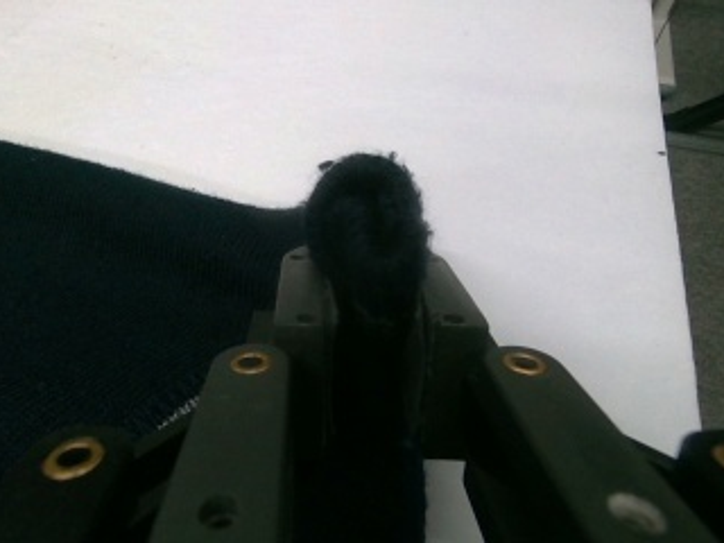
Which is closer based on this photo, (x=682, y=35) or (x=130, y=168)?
(x=130, y=168)

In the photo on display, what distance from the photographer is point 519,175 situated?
15.8 cm

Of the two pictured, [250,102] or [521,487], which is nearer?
[521,487]

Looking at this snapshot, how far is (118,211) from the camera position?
0.145 m

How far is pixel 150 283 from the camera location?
0.126 metres

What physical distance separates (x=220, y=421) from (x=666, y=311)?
0.117 metres

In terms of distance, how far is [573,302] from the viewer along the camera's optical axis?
0.130 m

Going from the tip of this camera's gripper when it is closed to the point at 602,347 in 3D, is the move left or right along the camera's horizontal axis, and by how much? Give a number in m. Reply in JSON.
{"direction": "right", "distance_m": 0.058}

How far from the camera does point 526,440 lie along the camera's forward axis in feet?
0.194

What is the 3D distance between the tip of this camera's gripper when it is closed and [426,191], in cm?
5.6

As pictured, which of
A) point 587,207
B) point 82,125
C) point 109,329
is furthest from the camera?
point 82,125

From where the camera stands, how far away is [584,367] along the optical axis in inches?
4.71

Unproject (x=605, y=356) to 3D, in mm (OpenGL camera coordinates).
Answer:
(57, -20, -121)

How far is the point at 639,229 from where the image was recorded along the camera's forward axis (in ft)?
0.475

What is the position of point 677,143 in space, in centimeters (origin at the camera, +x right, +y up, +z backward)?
(72.7, 29.7, -119.8)

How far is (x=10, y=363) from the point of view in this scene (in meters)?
0.107

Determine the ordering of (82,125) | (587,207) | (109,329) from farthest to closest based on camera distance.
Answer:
(82,125), (587,207), (109,329)

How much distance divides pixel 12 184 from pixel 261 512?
163mm

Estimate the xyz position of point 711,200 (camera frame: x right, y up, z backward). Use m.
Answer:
(0.730, 0.150, -1.092)

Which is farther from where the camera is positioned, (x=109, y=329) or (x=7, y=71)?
(x=7, y=71)

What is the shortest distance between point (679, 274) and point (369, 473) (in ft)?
0.331

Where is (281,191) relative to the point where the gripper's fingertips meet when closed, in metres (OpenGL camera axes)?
(-0.025, 0.032, -0.043)

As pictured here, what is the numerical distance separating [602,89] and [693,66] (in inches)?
58.45

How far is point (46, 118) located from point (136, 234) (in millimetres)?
87

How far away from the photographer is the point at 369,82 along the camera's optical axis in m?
0.190

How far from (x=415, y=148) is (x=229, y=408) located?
0.126 m

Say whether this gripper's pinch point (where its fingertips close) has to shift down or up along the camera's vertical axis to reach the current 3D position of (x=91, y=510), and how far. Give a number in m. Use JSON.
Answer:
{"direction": "down", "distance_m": 0.018}
